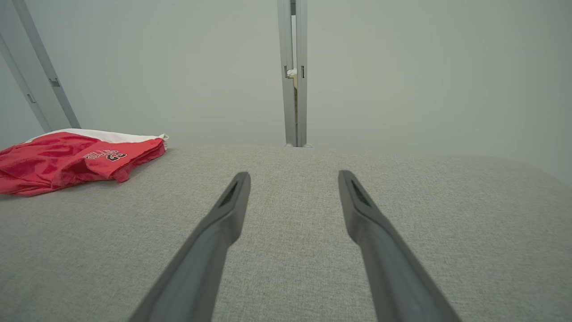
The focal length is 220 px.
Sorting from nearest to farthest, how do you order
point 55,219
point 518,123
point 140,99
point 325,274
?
point 325,274 < point 55,219 < point 518,123 < point 140,99

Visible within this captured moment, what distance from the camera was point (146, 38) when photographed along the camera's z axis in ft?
2.403

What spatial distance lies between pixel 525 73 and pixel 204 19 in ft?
2.991

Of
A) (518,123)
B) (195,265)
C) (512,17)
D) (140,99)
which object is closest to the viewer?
(195,265)

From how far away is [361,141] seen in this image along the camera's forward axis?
0.742 meters

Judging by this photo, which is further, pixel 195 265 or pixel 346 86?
pixel 346 86

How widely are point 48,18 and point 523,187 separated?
145.9cm

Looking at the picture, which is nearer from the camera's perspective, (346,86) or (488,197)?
(488,197)

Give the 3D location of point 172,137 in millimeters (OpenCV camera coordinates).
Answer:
(-464, -92, 898)

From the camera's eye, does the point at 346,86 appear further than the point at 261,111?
No

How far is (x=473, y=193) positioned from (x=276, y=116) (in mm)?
582

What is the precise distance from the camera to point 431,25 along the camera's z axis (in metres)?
0.556

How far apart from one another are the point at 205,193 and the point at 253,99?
1.630 ft

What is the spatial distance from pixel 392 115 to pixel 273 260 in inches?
24.24

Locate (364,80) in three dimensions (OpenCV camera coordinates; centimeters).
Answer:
(23.4, -23.8, 65.1)

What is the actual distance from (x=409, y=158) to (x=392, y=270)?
0.405 metres

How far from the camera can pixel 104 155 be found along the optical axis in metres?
0.404

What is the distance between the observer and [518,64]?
54.8 centimetres

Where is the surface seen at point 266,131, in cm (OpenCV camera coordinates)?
(-7.1, -10.6, 80.1)

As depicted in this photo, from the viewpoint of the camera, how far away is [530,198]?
0.299 m

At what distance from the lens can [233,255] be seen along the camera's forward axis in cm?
23.5

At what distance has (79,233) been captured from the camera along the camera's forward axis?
27.4 centimetres

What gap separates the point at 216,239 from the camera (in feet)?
0.241
